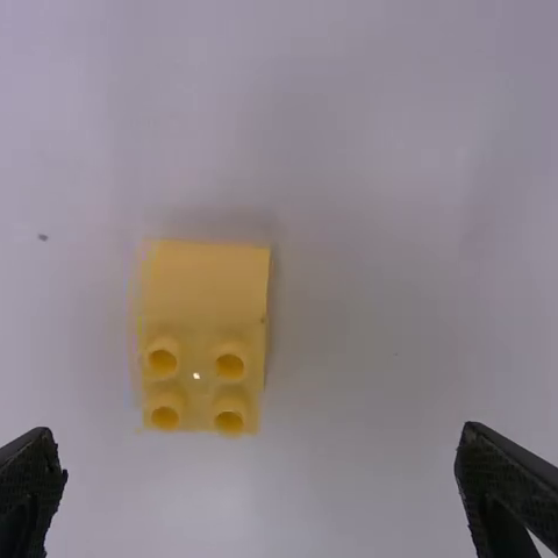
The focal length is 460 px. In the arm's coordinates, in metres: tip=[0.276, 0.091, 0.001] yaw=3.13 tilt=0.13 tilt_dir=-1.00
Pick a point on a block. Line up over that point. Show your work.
Block: pixel (202, 337)
Spot straight below the gripper: (263, 400)
Error right in the picture ≈ -0.014 m
Error up in the picture ≈ 0.017 m
Picture right, in the arm's axes = (cos(yaw), sin(yaw)) = (cos(3.13), sin(3.13)) = (-1.000, 0.012)
Picture up, in the arm's axes = (-sin(yaw), cos(yaw)) = (-0.012, -1.000)
Move = error right · picture right + error up · picture up = -0.014 · (-1.000, 0.012) + 0.017 · (-0.012, -1.000) = (0.014, -0.017) m
Target = tip + move = (0.276, 0.091) + (0.014, -0.017) = (0.290, 0.074) m
Distance to move = √(0.014² + (-0.017)²) = 0.022 m
Already lined up (within 0.02 m)? 0.022 ≥ 0.02, so no
